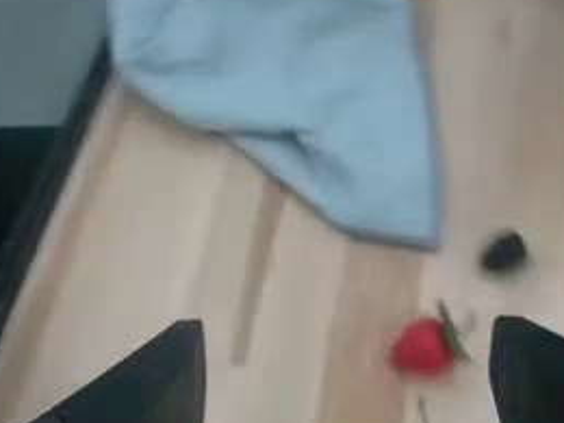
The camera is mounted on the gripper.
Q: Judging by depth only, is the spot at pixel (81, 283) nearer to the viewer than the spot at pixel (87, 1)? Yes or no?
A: yes
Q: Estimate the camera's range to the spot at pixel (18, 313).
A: Roughly 16.1 inches.
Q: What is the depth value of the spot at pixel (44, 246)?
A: 17.1 inches or so.
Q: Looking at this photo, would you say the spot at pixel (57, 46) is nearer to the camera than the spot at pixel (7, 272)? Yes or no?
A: no
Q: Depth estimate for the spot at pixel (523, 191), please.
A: That's 17.3 inches.
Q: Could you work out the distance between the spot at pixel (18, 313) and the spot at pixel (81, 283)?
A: roughly 1.5 inches
